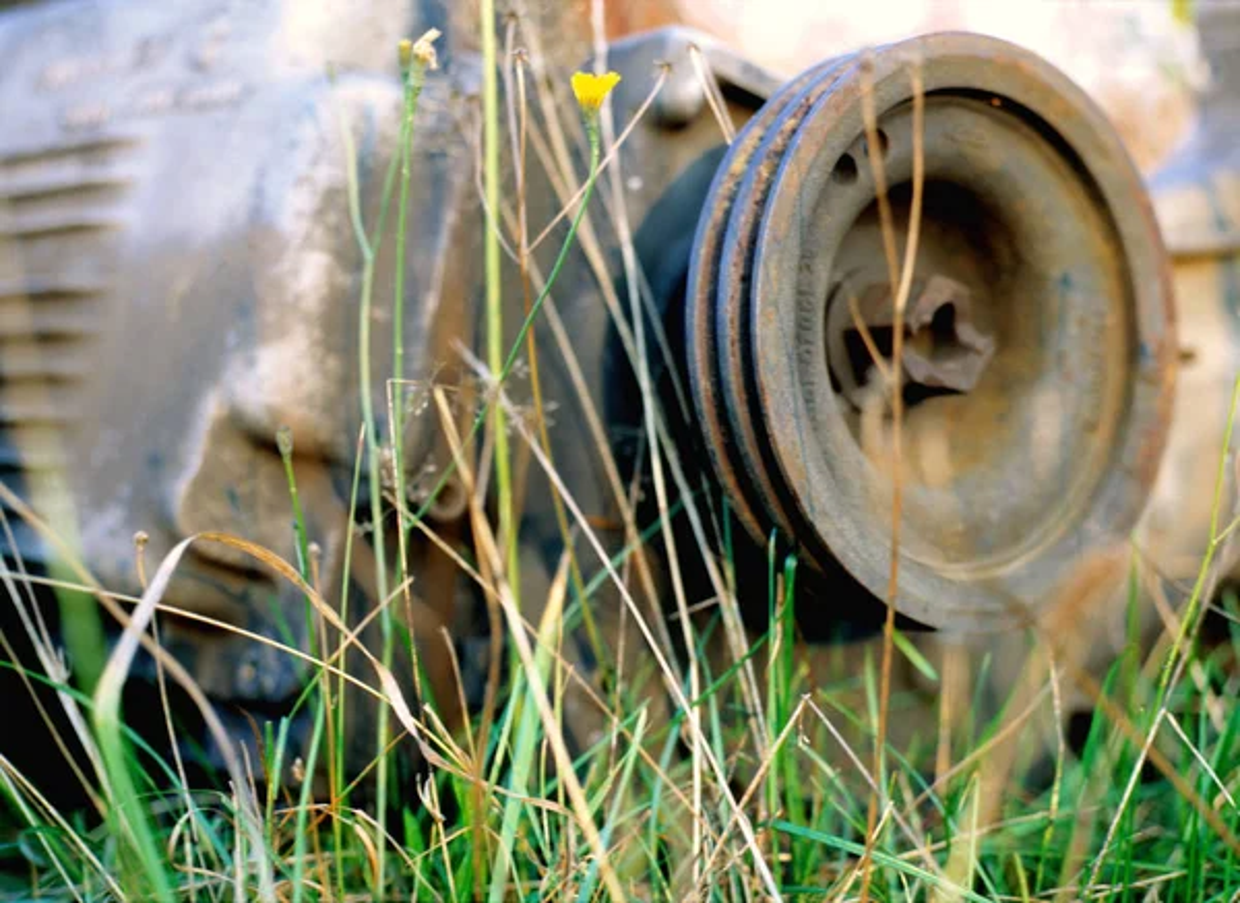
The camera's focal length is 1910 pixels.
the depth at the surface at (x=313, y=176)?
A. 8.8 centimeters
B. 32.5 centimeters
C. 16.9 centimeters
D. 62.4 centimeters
D.
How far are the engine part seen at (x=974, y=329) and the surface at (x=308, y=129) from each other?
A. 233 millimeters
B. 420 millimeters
A.
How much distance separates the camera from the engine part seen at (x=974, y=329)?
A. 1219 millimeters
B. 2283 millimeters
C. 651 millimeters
C.
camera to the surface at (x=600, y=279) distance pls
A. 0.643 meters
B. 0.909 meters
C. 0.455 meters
A.
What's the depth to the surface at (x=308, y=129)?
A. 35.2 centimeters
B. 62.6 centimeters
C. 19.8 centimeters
B.
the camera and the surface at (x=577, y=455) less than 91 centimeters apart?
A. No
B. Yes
B.
